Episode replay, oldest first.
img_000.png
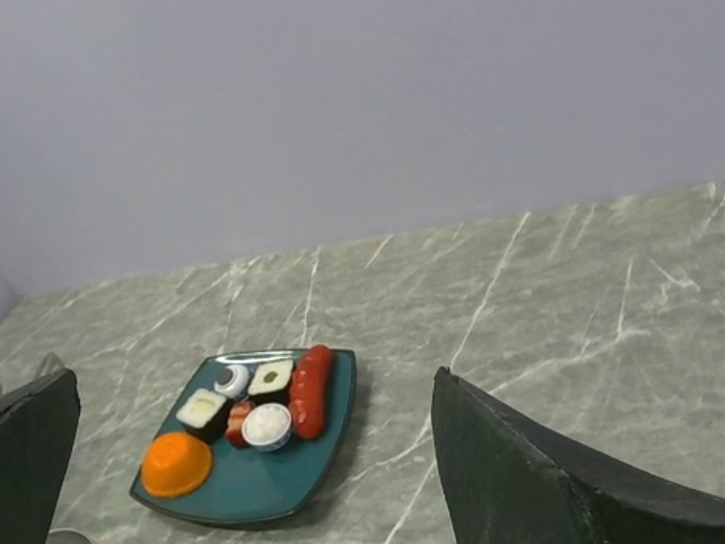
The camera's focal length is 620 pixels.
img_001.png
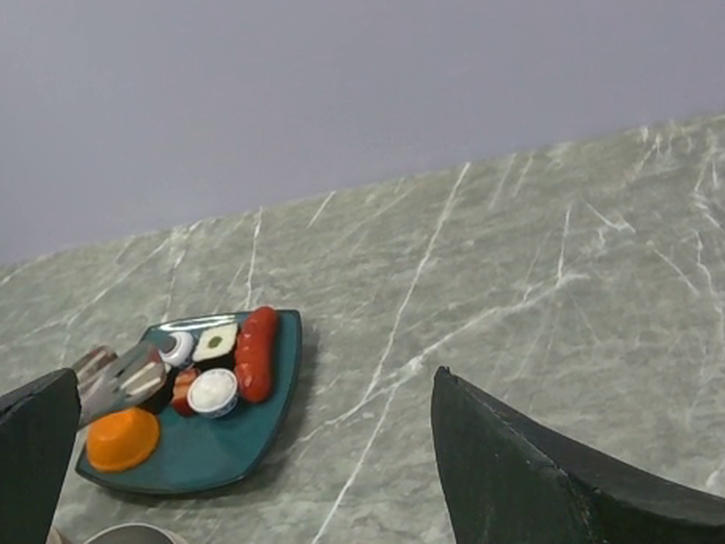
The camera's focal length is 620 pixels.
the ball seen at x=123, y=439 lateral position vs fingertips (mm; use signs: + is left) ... 116
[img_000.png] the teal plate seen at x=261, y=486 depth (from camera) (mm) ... 492
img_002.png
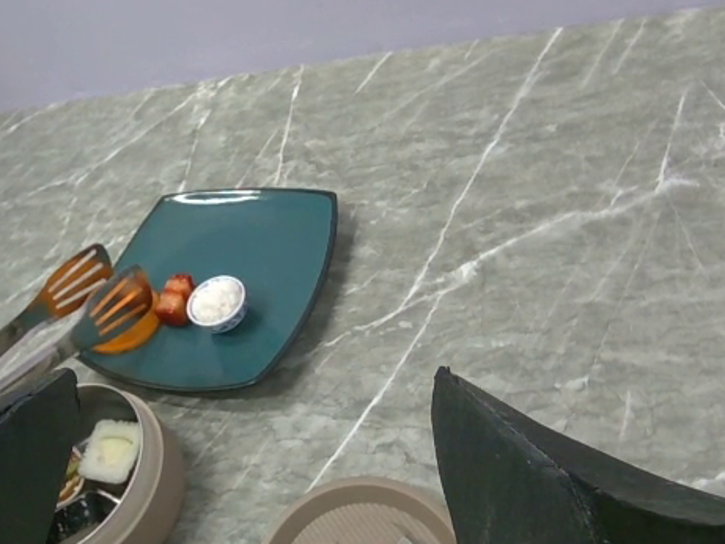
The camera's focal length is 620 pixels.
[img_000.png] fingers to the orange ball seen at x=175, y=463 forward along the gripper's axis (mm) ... 149
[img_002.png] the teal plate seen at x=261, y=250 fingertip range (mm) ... 324
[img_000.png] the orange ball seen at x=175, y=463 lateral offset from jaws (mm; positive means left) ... 77
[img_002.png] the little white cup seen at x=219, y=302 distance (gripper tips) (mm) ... 274
